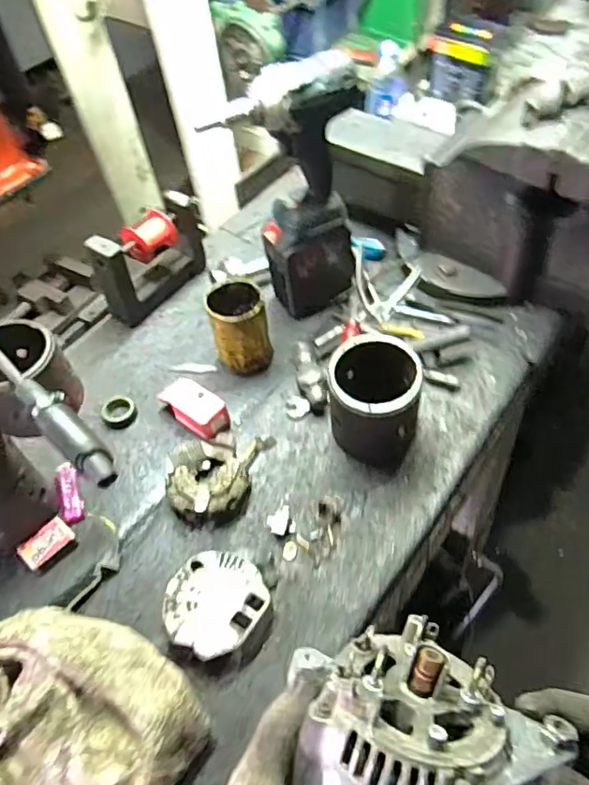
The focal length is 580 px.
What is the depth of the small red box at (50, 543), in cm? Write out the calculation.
Edges: (22, 564), (71, 526)
Physical span parallel to the image plane ~ 6.9 cm
Apparent span = sqrt((71 - 22)**2 + (564 - 526)**2) = 62 px
Depth = focal length * physical span / apparent span = 580 * 6.9 / 62 = 64.5 cm
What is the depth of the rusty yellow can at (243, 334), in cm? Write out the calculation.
Edges: (229, 279), (253, 376)
Physical span parallel to the image plane ~ 13.5 cm
Apparent span = sqrt((253 - 229)**2 + (376 - 279)**2) = 100 px
Depth = focal length * physical span / apparent span = 580 * 13.5 / 100 = 78.3 cm
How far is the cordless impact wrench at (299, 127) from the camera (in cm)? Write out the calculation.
Edges: (299, 59), (299, 320)
Physical span parallel to the image plane ~ 34.6 cm
Apparent span = 320 - 59 = 261 px
Depth = focal length * physical span / apparent span = 580 * 34.6 / 261 = 76.9 cm
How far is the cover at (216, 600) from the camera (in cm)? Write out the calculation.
Edges: (211, 550), (211, 662)
Physical span parallel to the image plane ~ 12.1 cm
Apparent span = 662 - 550 = 112 px
Depth = focal length * physical span / apparent span = 580 * 12.1 / 112 = 62.7 cm
